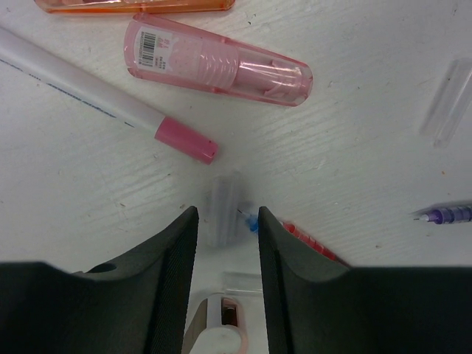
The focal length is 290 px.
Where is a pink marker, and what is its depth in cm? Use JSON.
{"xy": [167, 51], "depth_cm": 12.2}
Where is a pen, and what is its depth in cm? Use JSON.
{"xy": [23, 55], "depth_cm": 12.5}
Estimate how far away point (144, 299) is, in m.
0.066
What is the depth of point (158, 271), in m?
0.078
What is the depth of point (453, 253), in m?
0.183
